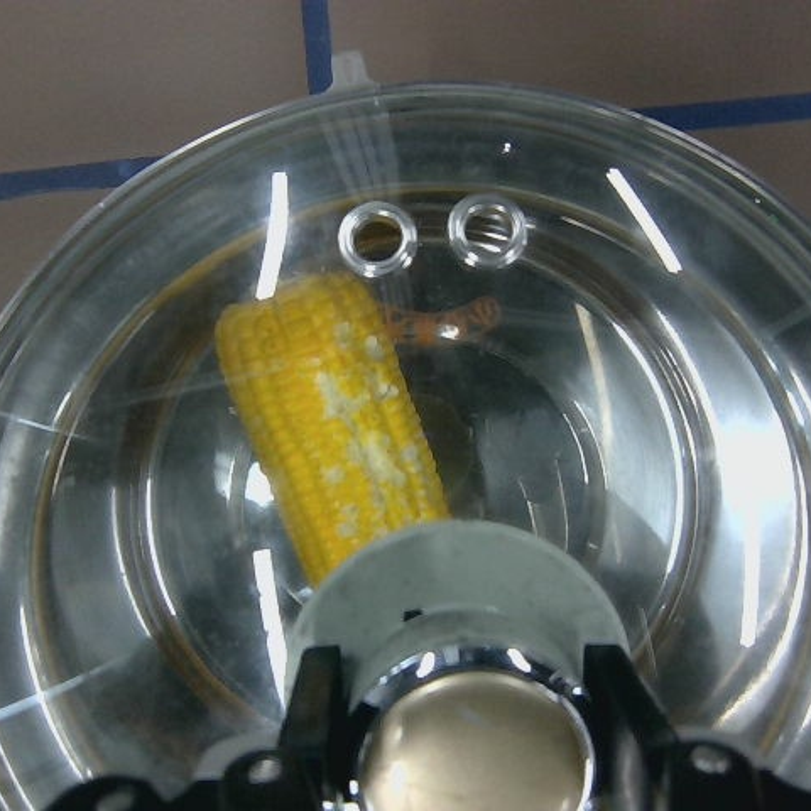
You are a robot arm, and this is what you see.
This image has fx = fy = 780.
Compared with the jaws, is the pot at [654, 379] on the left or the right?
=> Right for the pot at [654, 379].
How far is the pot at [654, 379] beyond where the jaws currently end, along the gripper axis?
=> Approx. 9.0 cm.
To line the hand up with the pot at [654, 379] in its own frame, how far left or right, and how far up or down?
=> Move the gripper 6.6 cm to the right and 5.9 cm up.
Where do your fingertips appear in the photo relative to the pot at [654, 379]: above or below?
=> The fingertips appear below the pot at [654, 379] in the photo.
